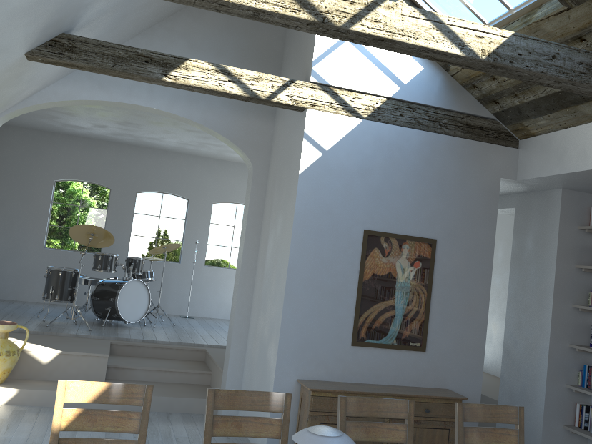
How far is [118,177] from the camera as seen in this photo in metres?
11.4

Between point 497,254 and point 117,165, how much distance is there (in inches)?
263

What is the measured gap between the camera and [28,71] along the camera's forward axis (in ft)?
18.0

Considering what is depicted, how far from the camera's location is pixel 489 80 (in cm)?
570

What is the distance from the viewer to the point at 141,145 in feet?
37.3

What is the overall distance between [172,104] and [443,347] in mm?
3638

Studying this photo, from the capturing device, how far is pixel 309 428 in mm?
2466

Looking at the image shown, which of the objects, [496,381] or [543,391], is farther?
[496,381]

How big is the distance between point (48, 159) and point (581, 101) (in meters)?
8.94

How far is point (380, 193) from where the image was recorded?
19.0 feet

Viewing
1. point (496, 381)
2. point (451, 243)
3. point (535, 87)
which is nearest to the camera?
point (535, 87)

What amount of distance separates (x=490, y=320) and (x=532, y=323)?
2611 mm

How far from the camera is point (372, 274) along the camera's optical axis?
5762 millimetres

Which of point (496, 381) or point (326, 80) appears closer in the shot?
point (326, 80)

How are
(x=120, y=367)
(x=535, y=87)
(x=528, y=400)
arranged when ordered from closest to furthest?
(x=535, y=87), (x=528, y=400), (x=120, y=367)

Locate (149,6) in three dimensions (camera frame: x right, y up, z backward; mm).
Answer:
(-1355, 2002, -5857)

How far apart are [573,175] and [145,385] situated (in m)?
4.14

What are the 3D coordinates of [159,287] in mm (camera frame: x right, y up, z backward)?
(-2467, -1171, -11540)

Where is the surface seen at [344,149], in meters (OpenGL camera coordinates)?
(0.44, 0.66, -5.73)

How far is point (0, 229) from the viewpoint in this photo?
428 inches

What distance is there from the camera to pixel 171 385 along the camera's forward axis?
7.35 m

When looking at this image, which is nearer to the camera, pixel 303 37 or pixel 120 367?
pixel 303 37

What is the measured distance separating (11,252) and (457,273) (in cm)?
804
